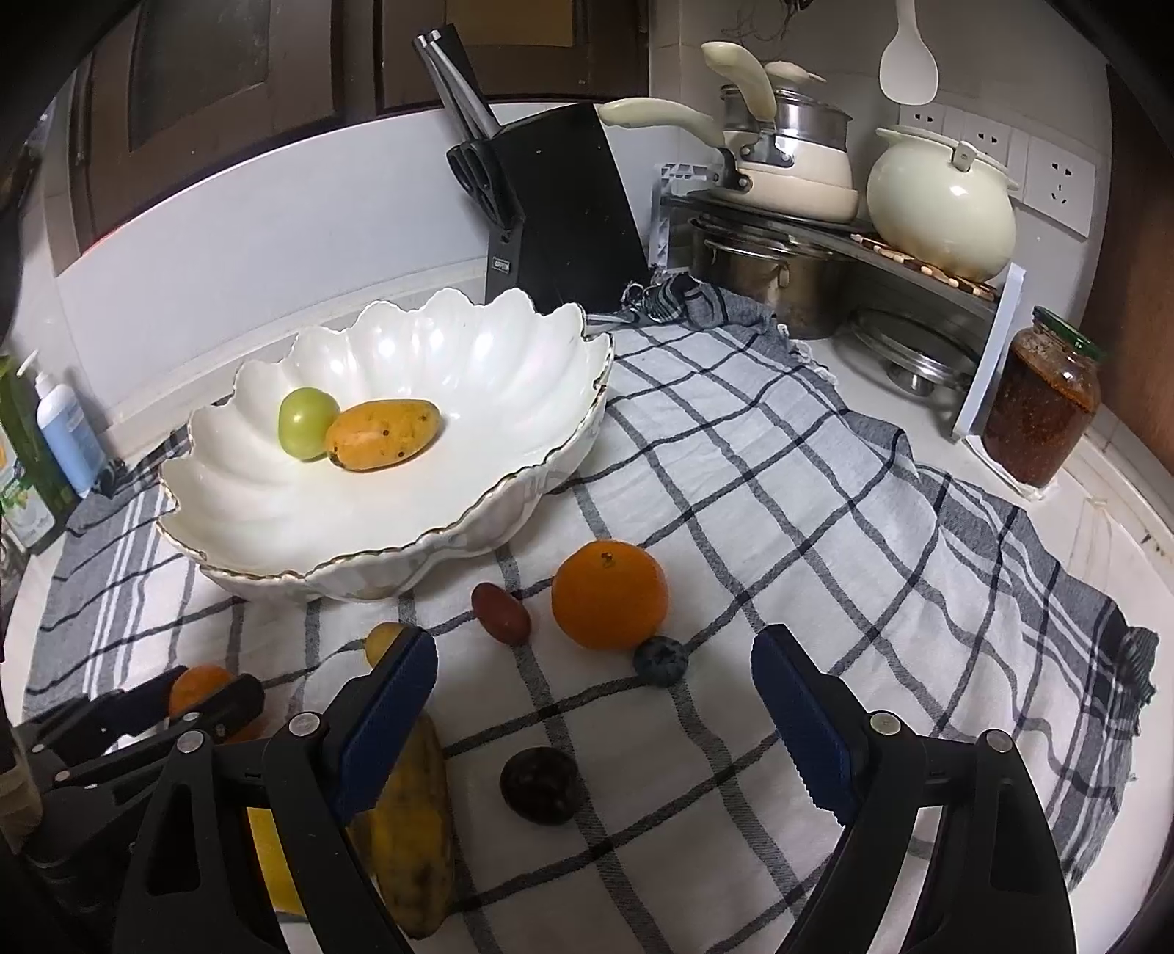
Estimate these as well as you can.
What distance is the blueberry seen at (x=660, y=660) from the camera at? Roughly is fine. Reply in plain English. Roughly 169 millimeters from the viewpoint.
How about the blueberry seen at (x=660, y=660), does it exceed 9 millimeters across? yes
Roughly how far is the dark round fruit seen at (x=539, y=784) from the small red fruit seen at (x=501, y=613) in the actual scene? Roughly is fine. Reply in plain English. Close to 75 millimeters.
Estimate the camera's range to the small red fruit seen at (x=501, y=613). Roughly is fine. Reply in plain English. 182 millimeters from the camera.
